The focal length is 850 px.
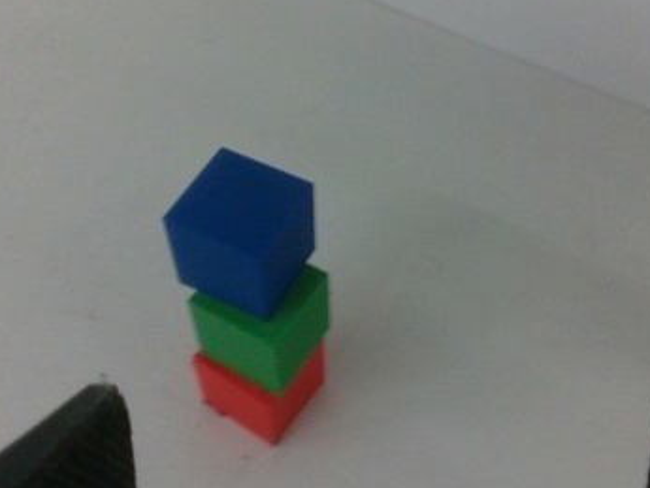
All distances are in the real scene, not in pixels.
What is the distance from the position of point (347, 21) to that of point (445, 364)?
32.8 cm

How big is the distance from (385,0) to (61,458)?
0.641 m

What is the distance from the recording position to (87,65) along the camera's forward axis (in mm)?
654

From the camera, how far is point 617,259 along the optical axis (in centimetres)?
55.7

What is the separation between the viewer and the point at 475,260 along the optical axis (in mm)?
551

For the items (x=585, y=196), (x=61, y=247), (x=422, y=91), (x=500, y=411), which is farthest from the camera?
(x=422, y=91)

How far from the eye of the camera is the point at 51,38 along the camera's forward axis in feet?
2.204

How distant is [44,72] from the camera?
0.646m

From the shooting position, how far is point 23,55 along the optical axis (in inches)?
25.87

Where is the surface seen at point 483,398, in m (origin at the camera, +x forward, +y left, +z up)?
(0.487, -0.090, -0.088)

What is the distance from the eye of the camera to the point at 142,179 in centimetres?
58.3

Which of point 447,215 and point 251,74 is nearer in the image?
point 447,215

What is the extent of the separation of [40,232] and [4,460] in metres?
0.481

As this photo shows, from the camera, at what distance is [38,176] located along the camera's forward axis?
0.579 meters

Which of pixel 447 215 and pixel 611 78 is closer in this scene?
pixel 447 215

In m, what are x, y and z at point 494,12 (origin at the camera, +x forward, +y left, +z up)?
(0.638, -0.128, 0.175)

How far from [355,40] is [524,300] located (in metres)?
0.271
